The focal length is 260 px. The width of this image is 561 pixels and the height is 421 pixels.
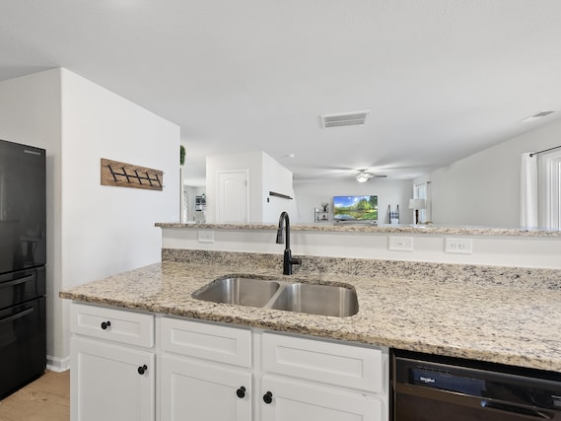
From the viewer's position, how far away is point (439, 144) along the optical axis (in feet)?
13.6

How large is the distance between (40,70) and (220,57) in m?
1.45

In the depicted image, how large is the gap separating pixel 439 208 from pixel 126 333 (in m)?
7.03

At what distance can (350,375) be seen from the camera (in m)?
0.80

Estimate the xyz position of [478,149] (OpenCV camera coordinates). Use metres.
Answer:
(3.46, -1.07, 4.47)

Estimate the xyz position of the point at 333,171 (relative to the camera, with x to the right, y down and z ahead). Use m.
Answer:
(1.41, -1.03, 6.79)

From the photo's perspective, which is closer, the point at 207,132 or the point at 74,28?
the point at 74,28

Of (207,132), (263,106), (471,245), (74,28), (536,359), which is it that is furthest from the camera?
(207,132)

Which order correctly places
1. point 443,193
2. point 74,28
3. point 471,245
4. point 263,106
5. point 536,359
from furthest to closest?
1. point 443,193
2. point 263,106
3. point 74,28
4. point 471,245
5. point 536,359

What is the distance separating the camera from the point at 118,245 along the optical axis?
2478 millimetres

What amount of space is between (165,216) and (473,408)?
3070 millimetres

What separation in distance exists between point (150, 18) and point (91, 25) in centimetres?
39

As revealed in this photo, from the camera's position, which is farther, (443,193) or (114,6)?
(443,193)

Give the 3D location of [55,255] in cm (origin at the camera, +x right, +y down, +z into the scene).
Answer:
(-172, 35, 202)

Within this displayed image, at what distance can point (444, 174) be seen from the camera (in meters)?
6.16

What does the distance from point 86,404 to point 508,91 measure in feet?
12.0

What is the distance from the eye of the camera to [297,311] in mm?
1367

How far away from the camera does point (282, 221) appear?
140 centimetres

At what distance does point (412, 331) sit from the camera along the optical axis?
77cm

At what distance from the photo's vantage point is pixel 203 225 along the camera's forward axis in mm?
1724

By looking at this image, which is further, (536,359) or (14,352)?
(14,352)

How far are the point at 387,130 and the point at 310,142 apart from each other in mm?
1163

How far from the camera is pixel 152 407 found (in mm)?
1041
